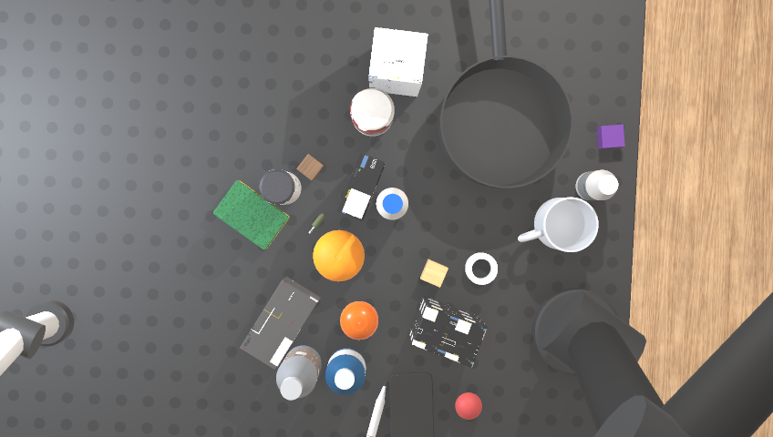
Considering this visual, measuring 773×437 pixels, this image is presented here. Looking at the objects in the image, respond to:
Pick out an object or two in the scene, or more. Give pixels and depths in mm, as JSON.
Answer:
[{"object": "bottle", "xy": [345, 371], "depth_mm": 1565}, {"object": "block", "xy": [310, 167], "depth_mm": 1655}]

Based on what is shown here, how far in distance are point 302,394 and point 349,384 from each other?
0.076 meters

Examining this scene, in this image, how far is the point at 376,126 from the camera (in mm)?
1573

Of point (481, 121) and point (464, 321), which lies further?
point (481, 121)

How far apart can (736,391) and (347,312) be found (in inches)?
28.98

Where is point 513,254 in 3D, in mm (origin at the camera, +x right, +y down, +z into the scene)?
(206, 58, 1690)

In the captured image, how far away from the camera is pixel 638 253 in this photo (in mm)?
2386

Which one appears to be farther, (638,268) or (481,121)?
(638,268)

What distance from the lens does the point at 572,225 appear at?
1686mm

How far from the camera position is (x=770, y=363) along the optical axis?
1043mm

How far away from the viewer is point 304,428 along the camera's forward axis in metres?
1.692

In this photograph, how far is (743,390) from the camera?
102.7 centimetres

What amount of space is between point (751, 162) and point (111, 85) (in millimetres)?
1458

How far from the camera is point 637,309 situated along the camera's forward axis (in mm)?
2387

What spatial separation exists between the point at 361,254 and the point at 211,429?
37.9 centimetres

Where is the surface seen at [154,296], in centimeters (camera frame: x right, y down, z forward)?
(-37.4, 12.6, 168.7)

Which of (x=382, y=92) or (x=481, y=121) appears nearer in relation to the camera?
(x=382, y=92)

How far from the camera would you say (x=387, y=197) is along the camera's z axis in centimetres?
154.3
